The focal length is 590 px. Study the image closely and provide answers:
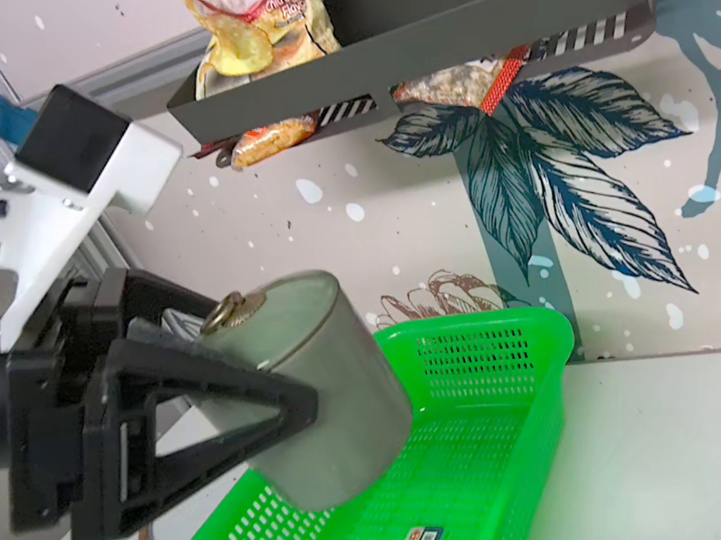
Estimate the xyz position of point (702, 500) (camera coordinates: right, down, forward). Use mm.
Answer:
(263, 171, 412)

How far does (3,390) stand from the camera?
0.264 m

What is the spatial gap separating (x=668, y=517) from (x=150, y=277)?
38.6cm

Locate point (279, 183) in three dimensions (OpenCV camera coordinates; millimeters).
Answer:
(-88, -101, 786)

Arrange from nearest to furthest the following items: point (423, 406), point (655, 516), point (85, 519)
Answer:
point (85, 519) → point (655, 516) → point (423, 406)

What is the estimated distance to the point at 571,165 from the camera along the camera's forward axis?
57.8 centimetres

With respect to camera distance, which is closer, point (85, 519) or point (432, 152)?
point (85, 519)

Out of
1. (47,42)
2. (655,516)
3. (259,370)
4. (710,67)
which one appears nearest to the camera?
(259,370)

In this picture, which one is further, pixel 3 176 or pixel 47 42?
pixel 47 42

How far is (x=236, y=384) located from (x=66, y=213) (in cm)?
8.5

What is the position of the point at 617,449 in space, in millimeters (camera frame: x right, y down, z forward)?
(231, 153, 499)

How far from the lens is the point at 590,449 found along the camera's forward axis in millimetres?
517

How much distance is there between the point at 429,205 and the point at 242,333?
1.393ft

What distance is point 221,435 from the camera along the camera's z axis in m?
0.281

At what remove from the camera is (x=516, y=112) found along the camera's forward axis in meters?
0.584

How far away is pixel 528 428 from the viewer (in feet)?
1.440

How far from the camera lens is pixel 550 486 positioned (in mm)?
507

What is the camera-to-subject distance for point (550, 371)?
478 millimetres

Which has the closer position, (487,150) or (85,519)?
(85,519)

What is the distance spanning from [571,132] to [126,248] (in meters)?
0.675

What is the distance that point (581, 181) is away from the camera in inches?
22.84

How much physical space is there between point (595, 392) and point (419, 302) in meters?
0.264

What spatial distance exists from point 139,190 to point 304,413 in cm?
10.6
